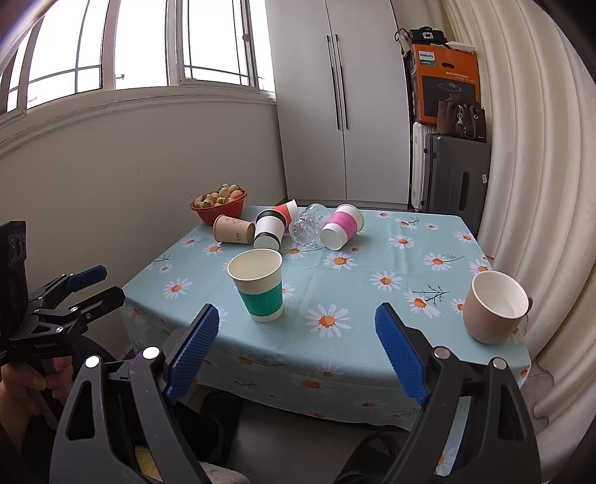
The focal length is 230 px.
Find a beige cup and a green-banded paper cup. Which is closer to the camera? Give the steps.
Beige cup: pixel (228, 229), depth ≈ 52.1 cm
Green-banded paper cup: pixel (255, 271), depth ≈ 32.6 cm
Comparison: 32.6 < 52.1
Closer to the camera: green-banded paper cup
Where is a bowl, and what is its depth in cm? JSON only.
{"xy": [232, 209], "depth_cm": 64.5}
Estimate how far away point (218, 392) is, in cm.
56.6
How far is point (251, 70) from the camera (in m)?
1.249
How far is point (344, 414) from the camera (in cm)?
32.5
